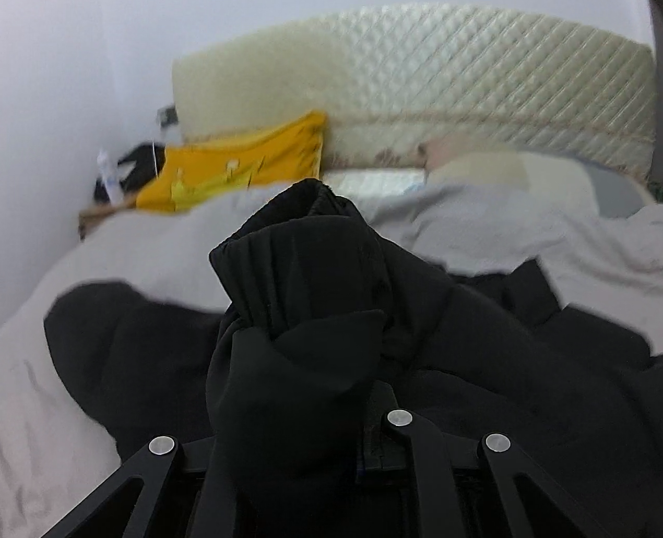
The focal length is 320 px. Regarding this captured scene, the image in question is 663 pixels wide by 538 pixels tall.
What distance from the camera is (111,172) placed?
3.018 ft

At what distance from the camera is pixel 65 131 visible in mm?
913

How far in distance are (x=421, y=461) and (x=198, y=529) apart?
0.05 metres

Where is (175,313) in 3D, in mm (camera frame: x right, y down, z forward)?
(-162, 46, 305)

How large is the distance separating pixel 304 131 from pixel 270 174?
17.2 cm

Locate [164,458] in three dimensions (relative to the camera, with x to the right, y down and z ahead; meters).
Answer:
(-0.040, 0.046, 0.061)

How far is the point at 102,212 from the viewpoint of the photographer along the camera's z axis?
3.220 ft

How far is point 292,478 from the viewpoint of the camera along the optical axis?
0.07 m

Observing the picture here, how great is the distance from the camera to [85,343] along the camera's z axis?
0.975ft

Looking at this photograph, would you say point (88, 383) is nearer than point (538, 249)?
Yes

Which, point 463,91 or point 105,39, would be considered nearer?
point 463,91

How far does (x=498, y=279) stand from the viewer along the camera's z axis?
13.27 inches

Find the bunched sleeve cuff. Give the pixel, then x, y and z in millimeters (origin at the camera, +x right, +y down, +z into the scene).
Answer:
(293, 259), at (-11, -3, 96)

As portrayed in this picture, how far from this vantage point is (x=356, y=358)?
0.09m

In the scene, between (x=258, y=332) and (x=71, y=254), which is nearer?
(x=258, y=332)

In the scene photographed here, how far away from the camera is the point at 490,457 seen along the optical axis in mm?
62

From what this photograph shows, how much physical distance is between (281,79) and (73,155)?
959 millimetres

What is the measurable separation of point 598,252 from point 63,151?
1696 millimetres
